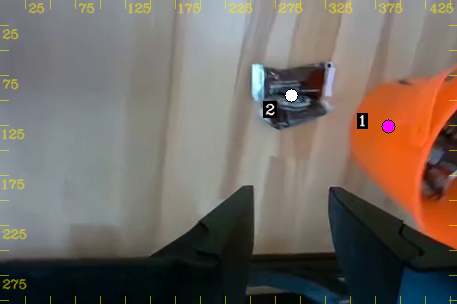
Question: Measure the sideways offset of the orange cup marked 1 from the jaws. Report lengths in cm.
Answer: 9 to the right

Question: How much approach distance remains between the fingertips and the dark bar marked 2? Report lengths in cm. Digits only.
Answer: 16

